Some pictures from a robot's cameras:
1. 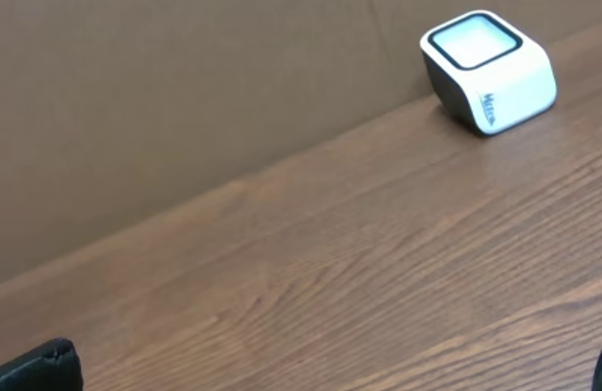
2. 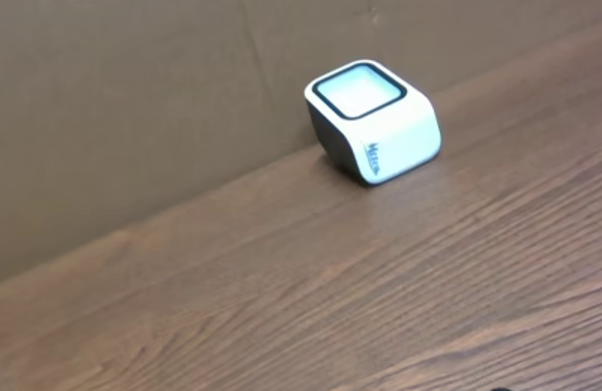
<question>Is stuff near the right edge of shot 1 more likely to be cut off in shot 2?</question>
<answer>no</answer>
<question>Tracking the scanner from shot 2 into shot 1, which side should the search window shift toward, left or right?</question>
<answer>right</answer>
